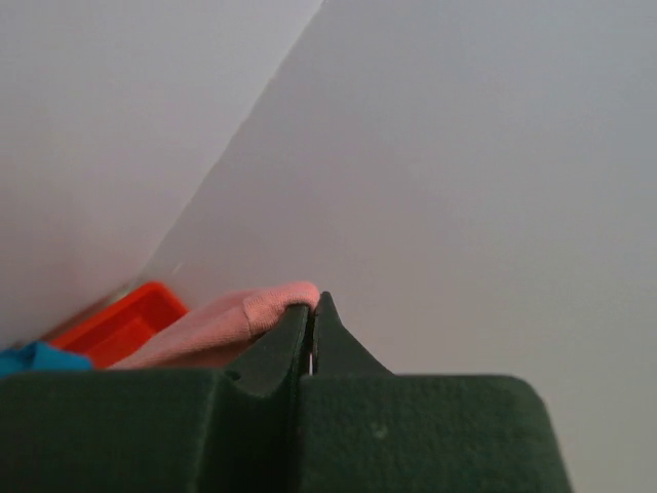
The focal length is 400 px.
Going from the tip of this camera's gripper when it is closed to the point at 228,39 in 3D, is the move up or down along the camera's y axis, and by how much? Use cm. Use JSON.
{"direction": "up", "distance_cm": 17.4}

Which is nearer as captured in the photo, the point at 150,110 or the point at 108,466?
the point at 108,466

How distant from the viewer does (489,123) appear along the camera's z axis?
37.7cm

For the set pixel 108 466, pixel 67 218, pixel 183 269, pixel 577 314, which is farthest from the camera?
pixel 183 269

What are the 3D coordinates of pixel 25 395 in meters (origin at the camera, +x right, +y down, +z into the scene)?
(-0.025, 0.012, 0.033)

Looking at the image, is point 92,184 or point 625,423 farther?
point 625,423

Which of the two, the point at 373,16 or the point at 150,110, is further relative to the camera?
the point at 373,16

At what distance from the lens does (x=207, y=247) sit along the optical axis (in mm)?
552

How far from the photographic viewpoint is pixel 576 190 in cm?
37.7

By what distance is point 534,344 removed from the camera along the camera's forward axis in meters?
0.452

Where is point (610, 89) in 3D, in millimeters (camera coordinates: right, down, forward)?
(238, -137, 338)

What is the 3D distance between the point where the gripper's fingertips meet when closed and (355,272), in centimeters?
34.2

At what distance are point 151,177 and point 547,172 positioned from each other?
37.2 cm

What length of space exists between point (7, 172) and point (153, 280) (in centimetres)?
41.5

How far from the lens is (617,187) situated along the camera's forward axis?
1.199 feet

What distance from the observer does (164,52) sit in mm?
244

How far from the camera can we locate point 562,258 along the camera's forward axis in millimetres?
404

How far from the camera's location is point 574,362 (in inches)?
17.55

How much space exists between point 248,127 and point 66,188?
223mm

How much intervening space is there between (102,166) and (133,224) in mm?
154

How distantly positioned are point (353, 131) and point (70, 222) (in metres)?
0.272

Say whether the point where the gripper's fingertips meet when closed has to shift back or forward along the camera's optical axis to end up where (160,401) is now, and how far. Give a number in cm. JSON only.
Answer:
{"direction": "back", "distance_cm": 11.7}

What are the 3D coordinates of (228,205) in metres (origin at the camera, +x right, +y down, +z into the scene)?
(-0.130, -0.058, 0.510)

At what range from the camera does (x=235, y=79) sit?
0.352m

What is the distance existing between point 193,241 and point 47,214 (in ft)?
0.902

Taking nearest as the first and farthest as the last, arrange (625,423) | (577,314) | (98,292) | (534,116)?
1. (534,116)
2. (577,314)
3. (625,423)
4. (98,292)

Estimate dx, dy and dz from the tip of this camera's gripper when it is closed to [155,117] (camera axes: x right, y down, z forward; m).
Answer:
(-0.123, -0.117, 0.145)
